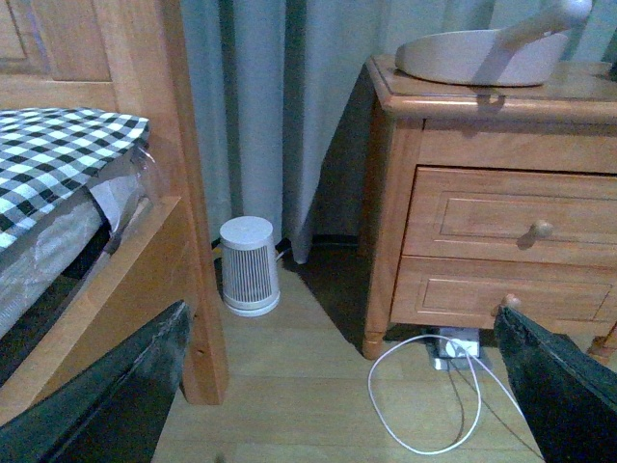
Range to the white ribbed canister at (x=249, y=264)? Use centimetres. Around 82.2 centimetres.
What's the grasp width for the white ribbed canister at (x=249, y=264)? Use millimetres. Something like 120 millimetres.
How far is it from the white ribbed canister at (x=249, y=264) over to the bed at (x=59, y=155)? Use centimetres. Best guess: 54.4 centimetres.
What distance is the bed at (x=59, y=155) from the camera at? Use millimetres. It's 297 millimetres away.
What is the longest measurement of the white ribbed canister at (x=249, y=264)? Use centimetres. About 22.9 centimetres.
